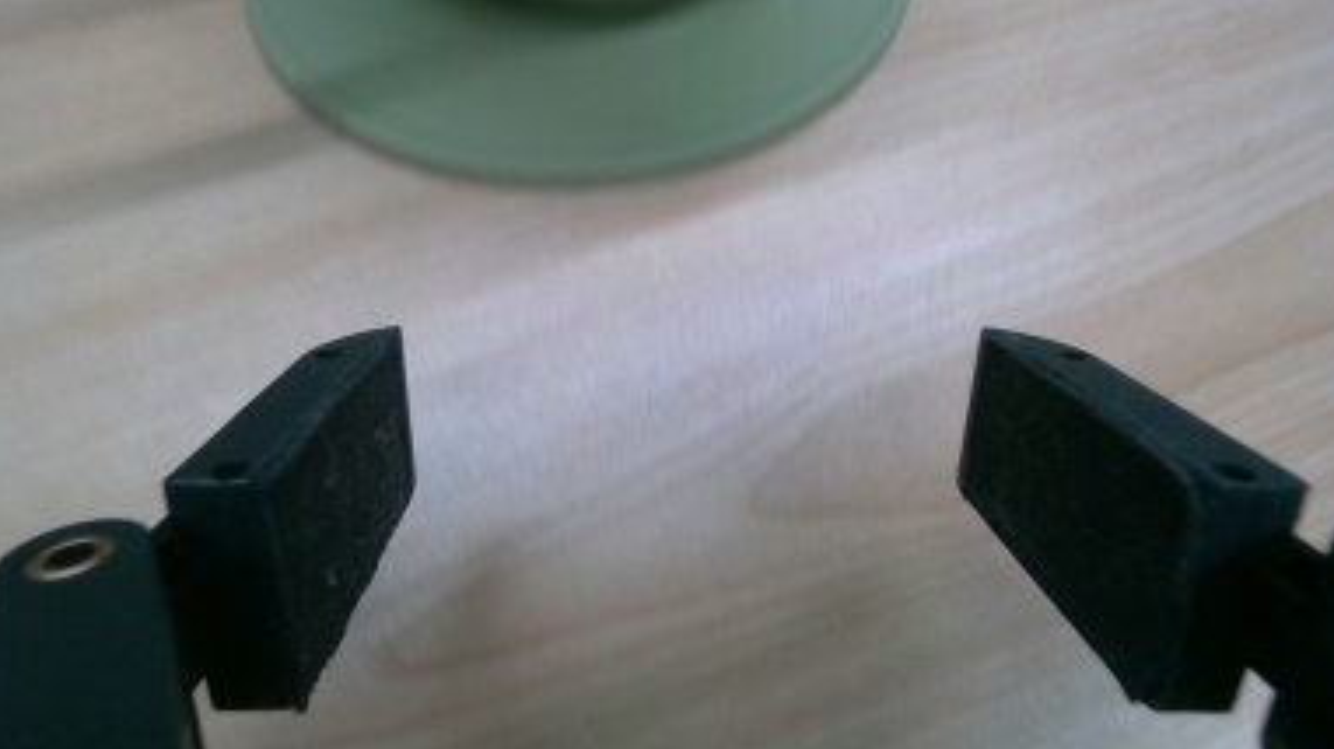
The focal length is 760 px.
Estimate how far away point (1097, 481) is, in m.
0.072
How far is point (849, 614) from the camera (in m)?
0.112
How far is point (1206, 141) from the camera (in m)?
0.153
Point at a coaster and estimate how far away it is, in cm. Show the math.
Location: (491, 82)
Edge pixels: (260, 47), (884, 47)
Size in the image = 884 - 260 = 624 px
Real size ≈ 13.7 cm
Distance = focal length * real size / size in the image = 760 * 13.7 / 624 = 16.7 cm
